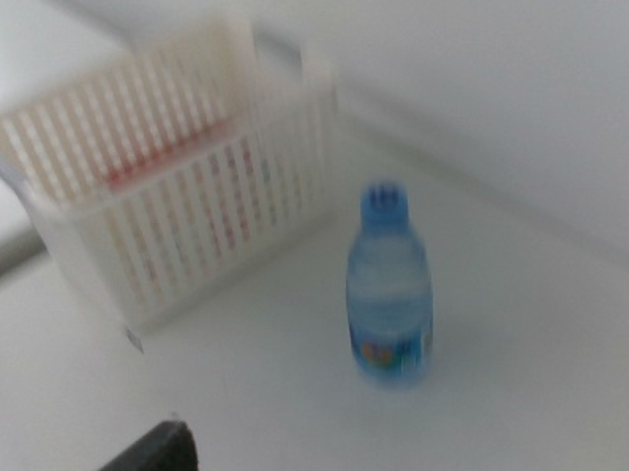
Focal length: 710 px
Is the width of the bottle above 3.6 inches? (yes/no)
No
